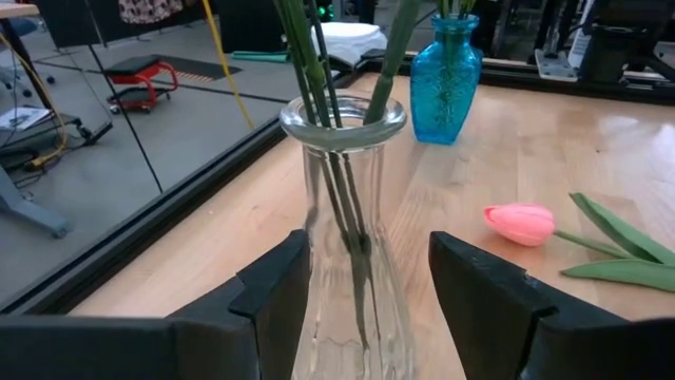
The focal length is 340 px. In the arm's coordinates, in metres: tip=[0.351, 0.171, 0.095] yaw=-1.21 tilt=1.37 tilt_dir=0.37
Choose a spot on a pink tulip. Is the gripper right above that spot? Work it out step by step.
Pink tulip: pixel (521, 221)
Where the gripper would land: below the image
Error right in the image ≈ 0.115 m
Error up in the image ≈ 0.112 m
Image right, in the arm's axes = (cos(yaw), sin(yaw)) = (cos(-1.21), sin(-1.21)) = (0.353, -0.936)
Image up, in the arm's axes = (-sin(yaw), cos(yaw)) = (0.936, 0.353)
Move = error right * image right + error up * image up = 0.115 * (0.353, -0.936) + 0.112 * (0.936, 0.353) = (0.145, -0.068) m
Goal = tip + move = (0.351, 0.171) + (0.145, -0.068) = (0.496, 0.103) m
Distance to move = sqrt(0.145^2 + (-0.068)^2) = 0.160 m
Lined up (within 0.02 m)? 0.160 >= 0.02, so no
